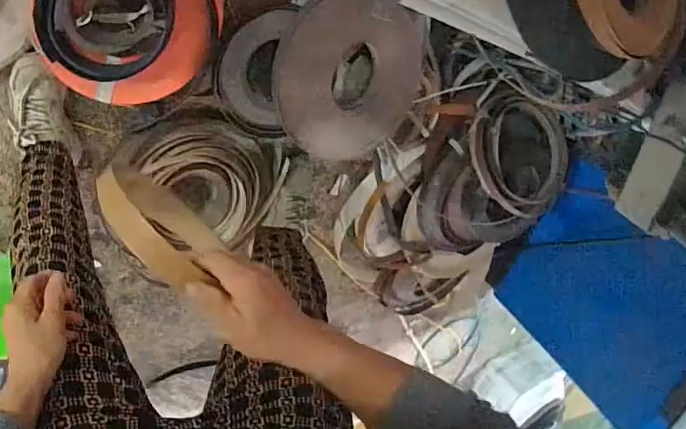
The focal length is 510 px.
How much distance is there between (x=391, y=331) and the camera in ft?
4.846

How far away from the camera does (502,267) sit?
1243 mm

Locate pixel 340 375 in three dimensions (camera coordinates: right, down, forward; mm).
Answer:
(3, 124, 387)

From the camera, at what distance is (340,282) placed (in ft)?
4.227

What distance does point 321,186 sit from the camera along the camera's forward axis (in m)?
1.131

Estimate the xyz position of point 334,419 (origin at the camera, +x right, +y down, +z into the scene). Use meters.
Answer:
(0.001, 0.220, 0.523)

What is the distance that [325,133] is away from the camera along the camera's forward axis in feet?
3.029

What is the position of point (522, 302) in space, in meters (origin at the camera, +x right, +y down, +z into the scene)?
(0.445, 0.213, 1.180)

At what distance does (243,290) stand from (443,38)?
2.686 feet

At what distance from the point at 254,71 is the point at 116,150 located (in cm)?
29.4

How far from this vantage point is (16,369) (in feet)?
1.199

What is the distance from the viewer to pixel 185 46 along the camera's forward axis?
2.388 feet

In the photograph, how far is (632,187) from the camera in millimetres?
677

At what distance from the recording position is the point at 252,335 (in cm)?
38.9
